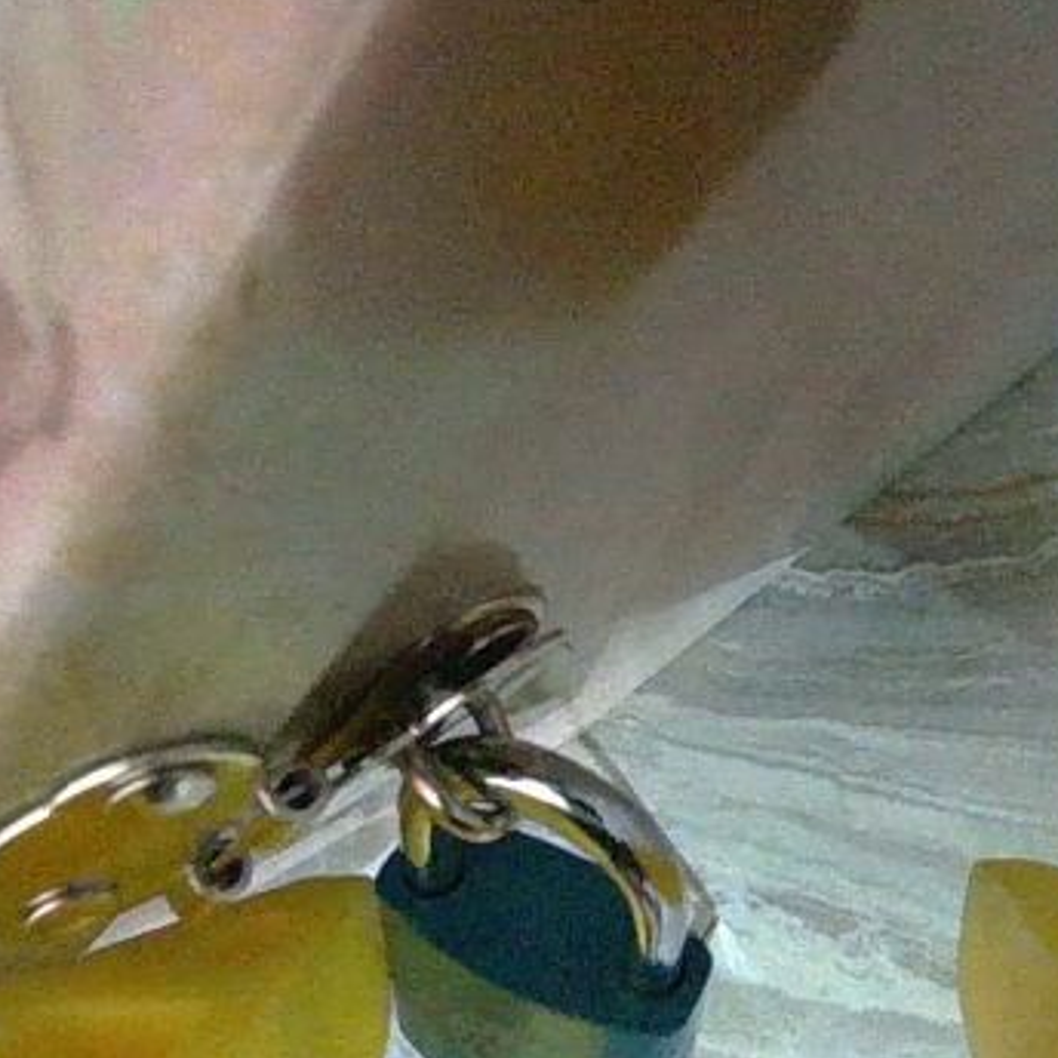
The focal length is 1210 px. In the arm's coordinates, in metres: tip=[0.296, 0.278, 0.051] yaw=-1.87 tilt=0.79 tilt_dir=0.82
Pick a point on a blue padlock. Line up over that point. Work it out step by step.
Blue padlock: at (545, 982)
Spot straight below the gripper: (675, 929)
Offset right in the picture ≈ -0.003 m
Offset up in the picture ≈ -0.001 m
Picture right, in the arm's axes = (cos(yaw), sin(yaw)) = (cos(-1.87), sin(-1.87)) = (-0.295, -0.956)
Picture up, in the arm's axes = (-sin(yaw), cos(yaw)) = (0.956, -0.295)
Move = offset right * picture right + offset up * picture up = -0.003 * (-0.295, -0.956) + (-0.001) * (0.956, -0.295) = (0.000, 0.003) m
New position = tip + move = (0.296, 0.278) + (0.000, 0.003) = (0.296, 0.281) m
Distance to move = sqrt(0.000^2 + 0.003^2) = 0.003 m
Lined up already (within 0.02 m)? 0.003 < 0.02, so yes
